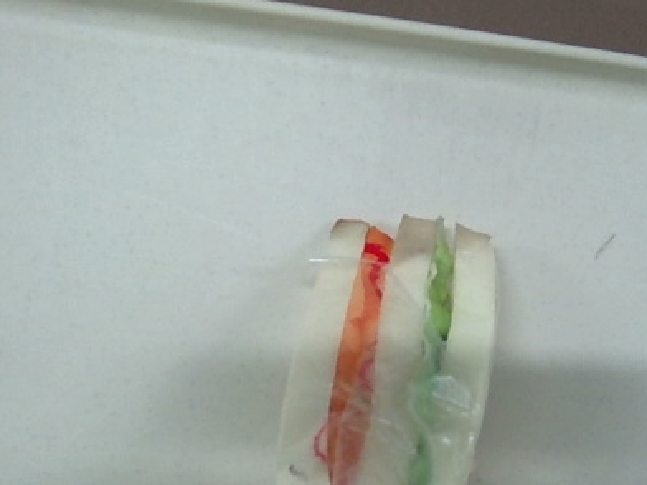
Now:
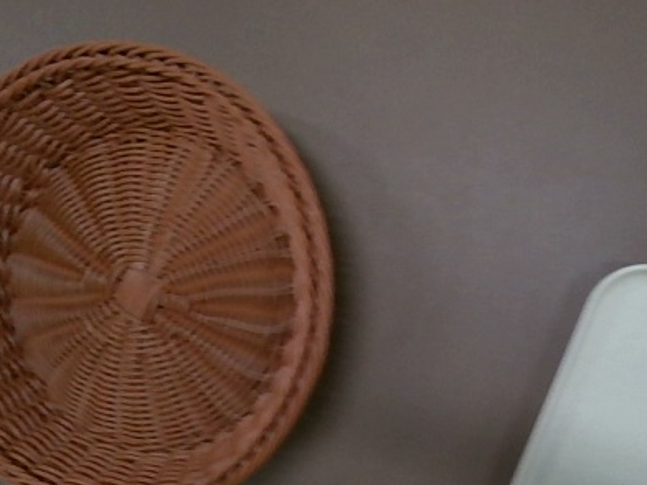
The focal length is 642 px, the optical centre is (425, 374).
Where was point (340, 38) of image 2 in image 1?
out of view
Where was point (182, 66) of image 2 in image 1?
out of view
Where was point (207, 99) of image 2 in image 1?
out of view
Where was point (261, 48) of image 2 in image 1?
out of view
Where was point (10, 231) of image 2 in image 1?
out of view
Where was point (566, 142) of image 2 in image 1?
out of view
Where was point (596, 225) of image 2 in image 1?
out of view
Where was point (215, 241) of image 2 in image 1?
out of view
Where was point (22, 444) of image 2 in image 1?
out of view
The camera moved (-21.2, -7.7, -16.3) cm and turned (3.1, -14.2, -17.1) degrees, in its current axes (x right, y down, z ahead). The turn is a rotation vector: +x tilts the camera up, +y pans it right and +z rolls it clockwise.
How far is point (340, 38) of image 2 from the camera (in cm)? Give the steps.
In image 1: out of view, so can't triangulate
Estimated depth: about 40.3 cm
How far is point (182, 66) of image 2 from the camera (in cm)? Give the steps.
In image 1: out of view, so can't triangulate
Estimated depth: about 37.2 cm
